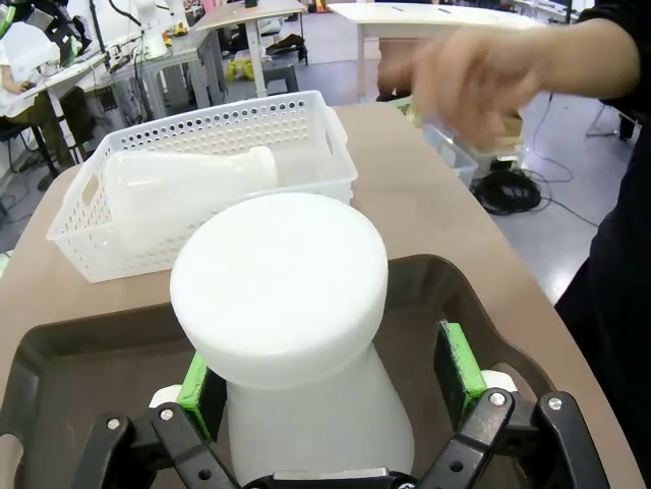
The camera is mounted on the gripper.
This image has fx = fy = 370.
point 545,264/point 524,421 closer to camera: Point 524,421.
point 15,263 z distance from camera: 35.8 centimeters.
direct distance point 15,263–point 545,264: 171.7 centimeters.
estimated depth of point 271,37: 360.5 centimeters.
